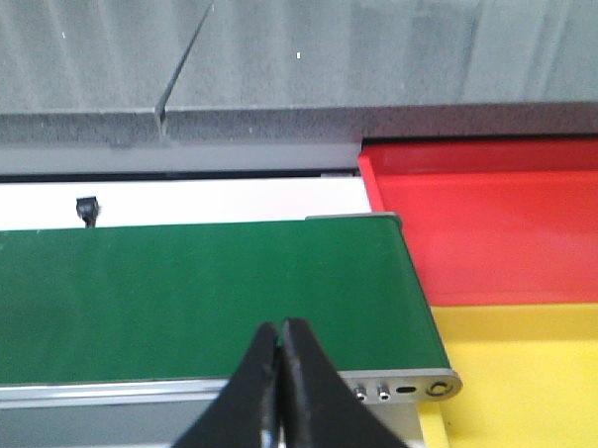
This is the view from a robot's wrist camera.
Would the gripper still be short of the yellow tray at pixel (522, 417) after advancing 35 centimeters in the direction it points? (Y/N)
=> N
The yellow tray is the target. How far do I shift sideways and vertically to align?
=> 16.0 centimeters to the right, 16.7 centimeters down
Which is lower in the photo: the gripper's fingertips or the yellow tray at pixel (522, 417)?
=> the yellow tray at pixel (522, 417)
